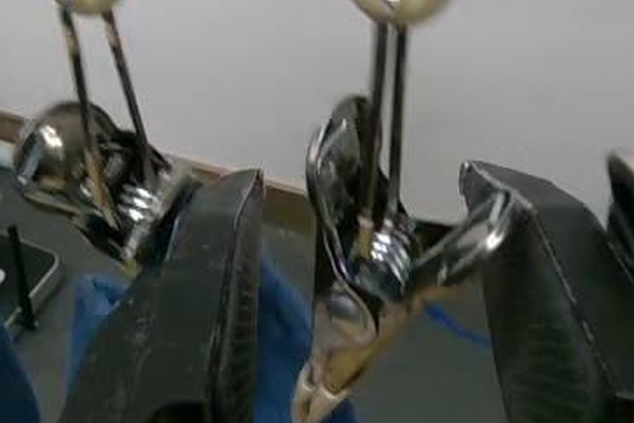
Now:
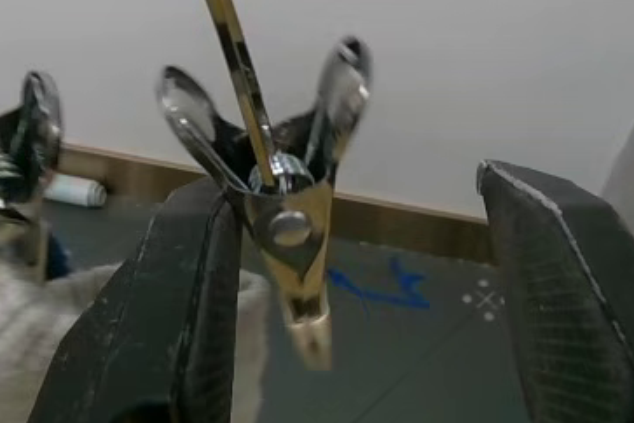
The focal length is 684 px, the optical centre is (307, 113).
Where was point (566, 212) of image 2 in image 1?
on the gripper
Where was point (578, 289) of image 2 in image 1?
on the gripper
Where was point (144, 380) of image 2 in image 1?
on the gripper
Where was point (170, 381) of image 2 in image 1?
on the gripper
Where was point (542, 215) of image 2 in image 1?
on the gripper
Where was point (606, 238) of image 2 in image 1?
on the gripper
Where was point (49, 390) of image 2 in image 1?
on the gripper
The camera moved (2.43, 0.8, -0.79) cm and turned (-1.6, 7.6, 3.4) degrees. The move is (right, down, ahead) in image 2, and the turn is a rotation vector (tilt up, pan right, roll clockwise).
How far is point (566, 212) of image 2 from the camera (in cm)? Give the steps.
Same point in image 1: it moves with the camera, so can't triangulate
Estimated depth ≈ 8.0 cm
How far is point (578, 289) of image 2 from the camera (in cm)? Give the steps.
Same point in image 1: it moves with the camera, so can't triangulate
Estimated depth ≈ 7.1 cm
